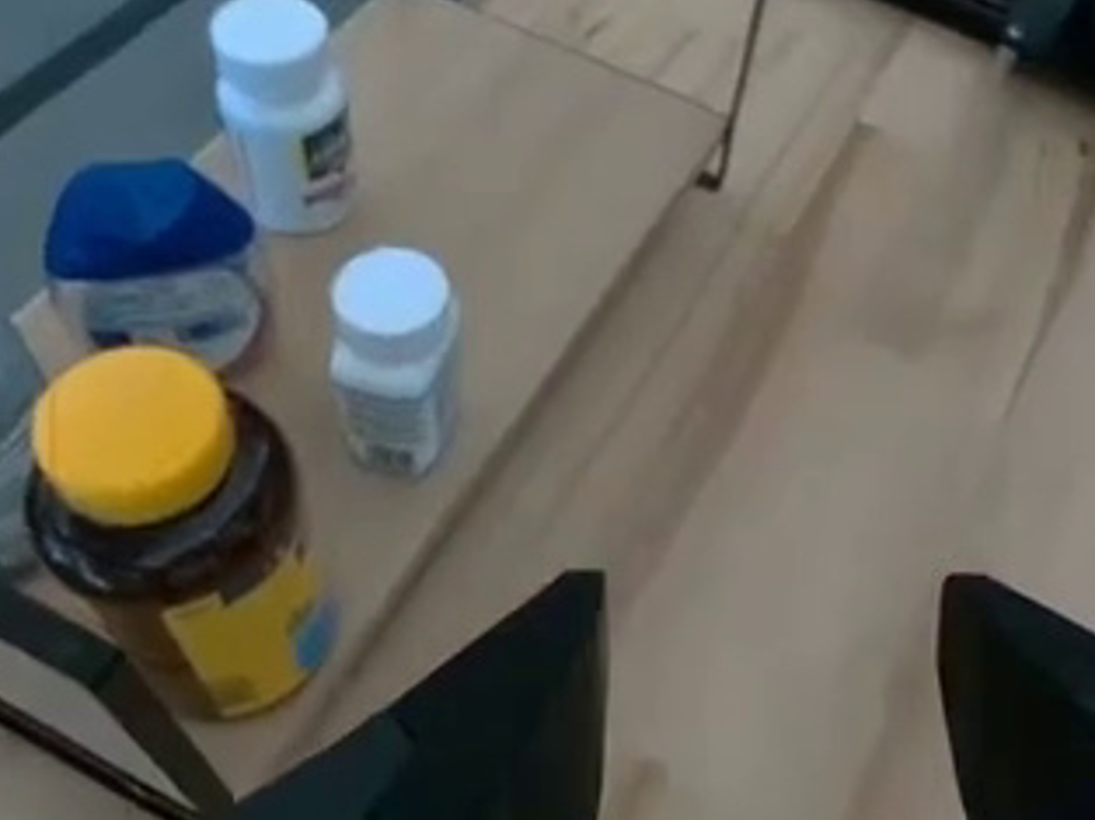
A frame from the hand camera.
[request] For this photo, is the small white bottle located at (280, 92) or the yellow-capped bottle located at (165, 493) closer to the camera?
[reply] yellow-capped bottle
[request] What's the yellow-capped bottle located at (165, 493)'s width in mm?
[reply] 66
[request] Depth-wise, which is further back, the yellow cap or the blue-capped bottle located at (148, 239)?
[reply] blue-capped bottle
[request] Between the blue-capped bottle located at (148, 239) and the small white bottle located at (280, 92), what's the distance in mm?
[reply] 93
